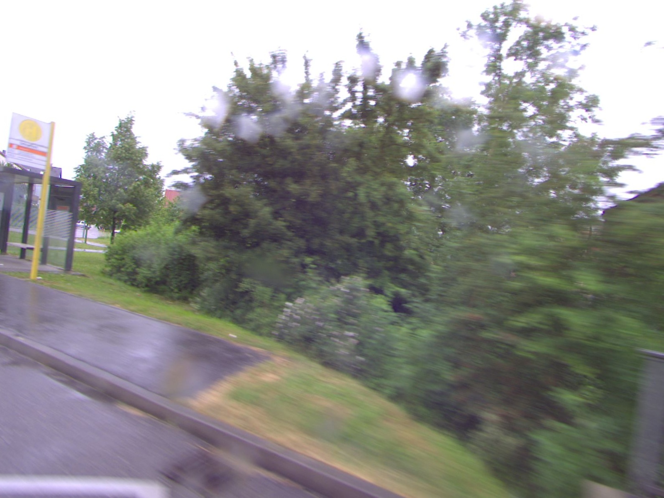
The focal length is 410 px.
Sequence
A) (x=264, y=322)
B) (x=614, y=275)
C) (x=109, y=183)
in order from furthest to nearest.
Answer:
(x=109, y=183) > (x=264, y=322) > (x=614, y=275)

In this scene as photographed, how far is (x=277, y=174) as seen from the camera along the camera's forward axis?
1054 cm

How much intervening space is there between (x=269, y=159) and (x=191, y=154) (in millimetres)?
1745

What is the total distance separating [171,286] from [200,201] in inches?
149

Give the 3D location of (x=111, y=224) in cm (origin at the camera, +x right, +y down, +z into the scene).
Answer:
(-1110, -116, 2073)

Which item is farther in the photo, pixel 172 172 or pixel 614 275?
pixel 172 172

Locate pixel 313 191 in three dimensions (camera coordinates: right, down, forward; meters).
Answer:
(-0.43, -1.30, 9.71)

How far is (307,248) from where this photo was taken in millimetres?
11332

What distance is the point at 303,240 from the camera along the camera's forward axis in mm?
10280

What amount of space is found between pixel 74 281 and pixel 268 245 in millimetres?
4980

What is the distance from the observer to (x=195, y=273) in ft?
41.8

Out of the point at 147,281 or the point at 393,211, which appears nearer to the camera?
the point at 393,211

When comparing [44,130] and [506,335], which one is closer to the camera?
[506,335]

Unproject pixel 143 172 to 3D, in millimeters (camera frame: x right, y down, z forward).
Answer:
(-9054, -3505, 19809)

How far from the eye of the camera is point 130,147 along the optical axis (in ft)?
64.2

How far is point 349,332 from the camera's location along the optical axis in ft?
22.5

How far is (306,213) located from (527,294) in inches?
272

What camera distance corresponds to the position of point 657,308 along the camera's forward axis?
401 cm

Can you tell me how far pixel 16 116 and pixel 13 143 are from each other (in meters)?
0.54

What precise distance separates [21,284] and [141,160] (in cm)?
1229

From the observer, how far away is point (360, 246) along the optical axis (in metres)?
11.4

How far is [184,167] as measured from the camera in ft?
33.1

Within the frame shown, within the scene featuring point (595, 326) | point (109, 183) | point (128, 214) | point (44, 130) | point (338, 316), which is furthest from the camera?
point (109, 183)
